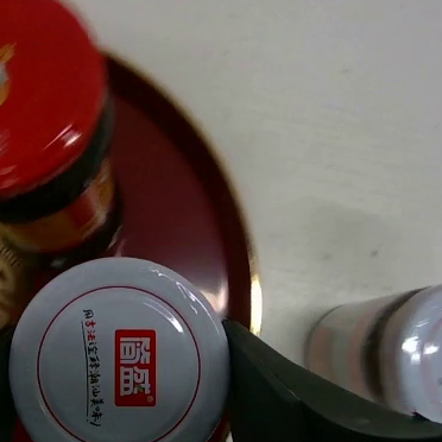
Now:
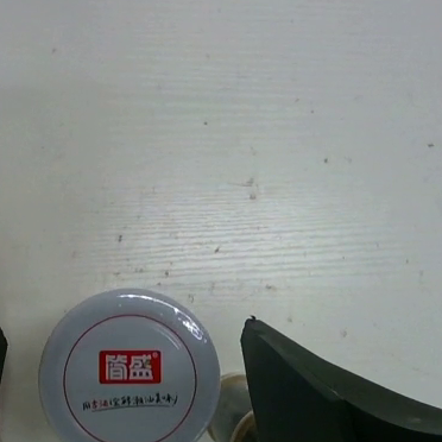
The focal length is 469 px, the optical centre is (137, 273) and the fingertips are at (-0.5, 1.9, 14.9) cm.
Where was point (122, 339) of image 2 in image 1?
out of view
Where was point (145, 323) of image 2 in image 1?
out of view
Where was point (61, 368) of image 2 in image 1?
[423, 338]
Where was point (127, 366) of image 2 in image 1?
out of view
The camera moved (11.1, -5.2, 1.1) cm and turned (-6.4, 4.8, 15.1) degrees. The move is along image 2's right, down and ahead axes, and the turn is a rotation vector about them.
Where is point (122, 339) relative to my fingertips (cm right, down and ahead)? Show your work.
Match in image 1: out of view, so can't triangulate
Depth: about 15.7 cm
Right of the camera = (x - centre x) * depth / focal length = (122 - 137) * 15.7 / 469 = -0.5 cm
Down from the camera = (y - centre y) * depth / focal length = (339 - 273) * 15.7 / 469 = 2.2 cm
Offset = (right, down, depth) - fingertips = (-0.5, 2.2, 15.7) - (-0.5, 1.9, 14.9) = (0.0, 0.3, 0.8) cm
Between the fingers? yes
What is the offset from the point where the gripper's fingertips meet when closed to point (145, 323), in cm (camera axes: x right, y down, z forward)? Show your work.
Match in image 1: out of view, so can't triangulate
Depth: about 15.7 cm
Right of the camera = (x - centre x) * depth / focal length = (145 - 137) * 15.7 / 469 = 0.3 cm
Down from the camera = (y - centre y) * depth / focal length = (323 - 273) * 15.7 / 469 = 1.7 cm
Offset = (right, down, depth) - fingertips = (0.3, 1.7, 15.7) - (-0.5, 1.9, 14.9) = (0.8, -0.2, 0.8) cm
Between the fingers? maybe
